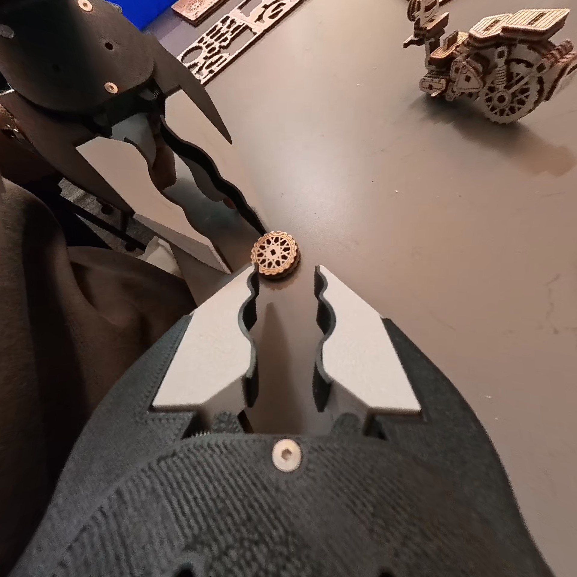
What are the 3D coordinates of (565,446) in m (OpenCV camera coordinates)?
(0.119, 0.068, 0.104)

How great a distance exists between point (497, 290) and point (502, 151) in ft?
0.313

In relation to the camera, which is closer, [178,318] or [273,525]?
[273,525]

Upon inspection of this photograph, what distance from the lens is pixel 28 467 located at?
10.7cm

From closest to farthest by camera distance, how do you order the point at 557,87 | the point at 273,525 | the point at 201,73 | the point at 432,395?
the point at 273,525
the point at 432,395
the point at 557,87
the point at 201,73

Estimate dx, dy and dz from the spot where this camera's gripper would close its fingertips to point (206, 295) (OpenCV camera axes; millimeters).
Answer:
(-62, 20, 32)

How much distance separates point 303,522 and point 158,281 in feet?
0.675

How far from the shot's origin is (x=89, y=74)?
0.410 feet

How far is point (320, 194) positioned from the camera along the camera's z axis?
0.185m

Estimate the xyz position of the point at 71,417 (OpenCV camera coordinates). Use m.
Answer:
(-0.113, 0.067, 0.126)

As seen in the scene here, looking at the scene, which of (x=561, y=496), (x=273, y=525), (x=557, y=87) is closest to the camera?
(x=273, y=525)

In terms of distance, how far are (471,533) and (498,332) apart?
11.6 cm

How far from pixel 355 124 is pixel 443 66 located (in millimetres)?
64

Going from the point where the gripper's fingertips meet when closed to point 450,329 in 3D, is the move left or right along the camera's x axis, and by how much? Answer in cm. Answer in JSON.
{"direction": "right", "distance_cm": 8.8}

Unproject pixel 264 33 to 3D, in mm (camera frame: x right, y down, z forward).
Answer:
(-28, -295, 281)

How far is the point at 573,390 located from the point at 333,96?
0.846 ft

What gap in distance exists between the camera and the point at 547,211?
0.136 meters

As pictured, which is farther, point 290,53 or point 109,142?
point 290,53

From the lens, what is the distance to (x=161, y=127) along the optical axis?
14.8 centimetres

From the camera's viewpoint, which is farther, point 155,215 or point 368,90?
point 368,90

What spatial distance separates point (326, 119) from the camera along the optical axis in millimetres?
209

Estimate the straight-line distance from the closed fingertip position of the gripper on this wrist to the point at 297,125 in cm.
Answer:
14.7

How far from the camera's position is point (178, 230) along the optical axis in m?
0.144

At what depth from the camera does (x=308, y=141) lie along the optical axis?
0.677ft

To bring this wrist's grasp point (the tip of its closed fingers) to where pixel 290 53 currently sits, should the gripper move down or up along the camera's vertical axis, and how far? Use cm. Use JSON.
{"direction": "up", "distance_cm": 23.3}

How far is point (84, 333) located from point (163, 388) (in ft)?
0.414

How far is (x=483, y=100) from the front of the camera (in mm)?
159
